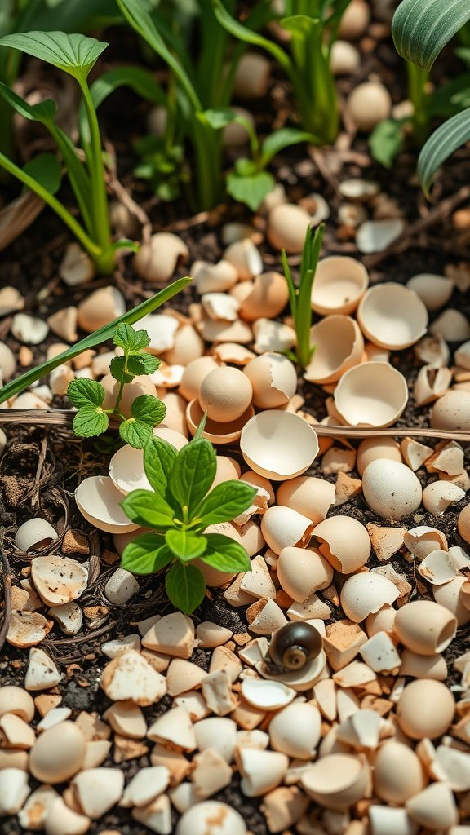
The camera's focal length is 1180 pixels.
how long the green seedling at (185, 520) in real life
Approximately 0.109 m
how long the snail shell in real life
Approximately 0.036 m
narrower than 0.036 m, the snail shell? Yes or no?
Yes
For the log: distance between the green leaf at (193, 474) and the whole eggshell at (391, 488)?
Approximately 0.127 m
